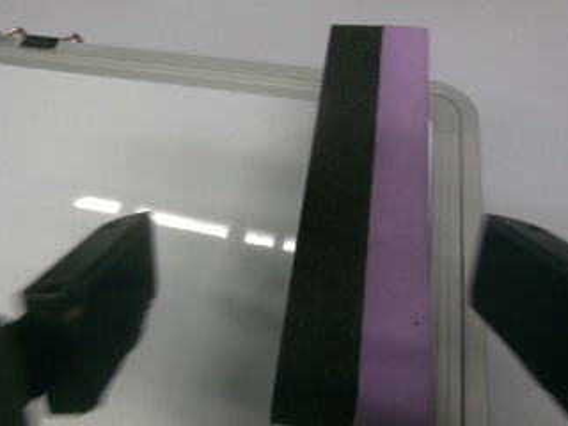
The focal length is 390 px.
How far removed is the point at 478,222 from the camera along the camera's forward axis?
13.9cm

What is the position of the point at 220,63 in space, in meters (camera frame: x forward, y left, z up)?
(0.176, 0.029, 0.069)

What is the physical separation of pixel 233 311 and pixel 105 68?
0.129m

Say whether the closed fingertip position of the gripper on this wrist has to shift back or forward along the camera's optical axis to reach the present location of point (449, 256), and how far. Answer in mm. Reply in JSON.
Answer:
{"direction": "forward", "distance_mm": 21}

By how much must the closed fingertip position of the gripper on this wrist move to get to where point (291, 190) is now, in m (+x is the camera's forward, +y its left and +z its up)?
(0.034, 0.003, 0.015)

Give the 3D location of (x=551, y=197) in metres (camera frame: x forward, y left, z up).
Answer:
(0.152, -0.104, 0.006)

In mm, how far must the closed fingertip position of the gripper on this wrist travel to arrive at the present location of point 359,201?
27

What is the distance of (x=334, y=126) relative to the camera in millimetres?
99

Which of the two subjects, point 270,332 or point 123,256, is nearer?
point 123,256

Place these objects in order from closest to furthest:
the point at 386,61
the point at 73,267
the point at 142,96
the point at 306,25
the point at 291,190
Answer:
the point at 73,267 < the point at 386,61 < the point at 291,190 < the point at 142,96 < the point at 306,25

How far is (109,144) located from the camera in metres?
0.158

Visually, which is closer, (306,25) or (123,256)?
(123,256)

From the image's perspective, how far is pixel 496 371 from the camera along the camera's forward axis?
4.94 inches

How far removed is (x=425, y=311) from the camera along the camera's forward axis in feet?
0.260

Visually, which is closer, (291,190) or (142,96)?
(291,190)

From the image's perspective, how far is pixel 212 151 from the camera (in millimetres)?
155

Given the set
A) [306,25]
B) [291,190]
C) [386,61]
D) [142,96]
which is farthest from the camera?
[306,25]

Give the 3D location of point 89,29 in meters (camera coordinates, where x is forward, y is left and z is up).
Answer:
(0.202, 0.104, 0.098)

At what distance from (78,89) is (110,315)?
14.1 cm

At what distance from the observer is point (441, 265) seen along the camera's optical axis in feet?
0.433

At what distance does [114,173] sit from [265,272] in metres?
0.074

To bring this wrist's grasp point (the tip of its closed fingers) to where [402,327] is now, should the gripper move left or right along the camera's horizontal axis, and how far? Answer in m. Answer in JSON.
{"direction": "right", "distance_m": 0.018}

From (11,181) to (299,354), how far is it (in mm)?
141

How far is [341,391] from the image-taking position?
74 millimetres

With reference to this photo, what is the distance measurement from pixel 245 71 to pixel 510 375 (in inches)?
6.06

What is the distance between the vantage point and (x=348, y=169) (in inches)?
3.68

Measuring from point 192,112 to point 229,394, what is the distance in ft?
0.365
